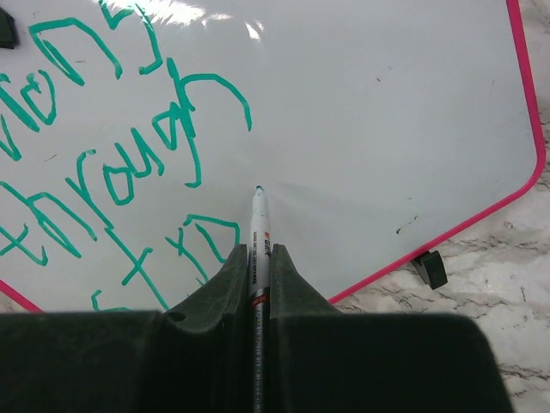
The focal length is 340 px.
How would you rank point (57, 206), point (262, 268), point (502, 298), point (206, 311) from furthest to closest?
point (502, 298)
point (57, 206)
point (262, 268)
point (206, 311)

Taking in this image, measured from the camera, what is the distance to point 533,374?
24.2 centimetres

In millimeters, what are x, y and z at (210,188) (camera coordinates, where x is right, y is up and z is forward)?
(-41, 12, 205)

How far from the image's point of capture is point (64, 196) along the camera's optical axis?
19.4 centimetres

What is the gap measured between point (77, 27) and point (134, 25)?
2.6 cm

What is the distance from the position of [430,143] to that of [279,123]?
0.098 m

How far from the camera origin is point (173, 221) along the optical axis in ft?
0.691

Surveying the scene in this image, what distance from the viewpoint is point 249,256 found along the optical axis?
0.438ft

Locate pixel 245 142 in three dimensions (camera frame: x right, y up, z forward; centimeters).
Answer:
(-1.9, 3.8, 19.6)

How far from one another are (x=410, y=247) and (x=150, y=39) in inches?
8.34

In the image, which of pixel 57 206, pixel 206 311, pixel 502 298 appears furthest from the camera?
pixel 502 298

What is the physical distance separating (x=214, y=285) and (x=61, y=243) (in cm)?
15.6

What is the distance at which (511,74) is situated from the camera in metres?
0.201

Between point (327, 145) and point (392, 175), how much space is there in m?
0.049

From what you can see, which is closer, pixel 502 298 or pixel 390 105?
pixel 390 105

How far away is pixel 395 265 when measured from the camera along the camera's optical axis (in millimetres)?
252

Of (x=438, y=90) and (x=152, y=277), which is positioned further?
(x=152, y=277)

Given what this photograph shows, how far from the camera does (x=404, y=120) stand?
0.204 metres

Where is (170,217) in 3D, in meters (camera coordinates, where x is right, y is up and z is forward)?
(-0.066, -0.005, 0.209)

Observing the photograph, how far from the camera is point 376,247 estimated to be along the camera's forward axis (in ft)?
0.794

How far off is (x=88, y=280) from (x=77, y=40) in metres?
0.143

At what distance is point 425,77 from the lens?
0.195 meters
